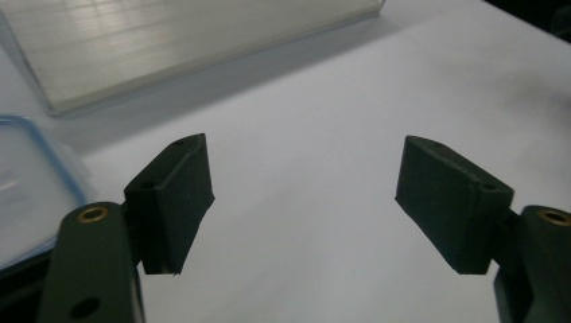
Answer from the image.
How far away from the viewer does the blue-rimmed container at [31, 182] sit?
[a] 12.5cm
[b] 8.5cm
[c] 5.7cm
[d] 18.5cm

d

Find the real distance, not the image one, between the blue-rimmed container at [31, 182] and the spot at pixel [97, 81].
[a] 4.3cm
[b] 17.9cm
[c] 36.8cm
[d] 8.8cm

d

Estimate how far from the lens the spot at pixel [311, 175] is.
[a] 22.4cm
[b] 43.9cm

a

What depth would a depth sensor at the camera report for the spot at pixel [371, 233]?
[a] 20.3cm
[b] 31.3cm

a

How far away does the spot at pixel [352, 59] sit from the point where this was shot?
[a] 18.4cm
[b] 32.6cm

b

What's the distance from my viewpoint to the spot at pixel [58, 32]?
[a] 25.2cm
[b] 13.7cm

a

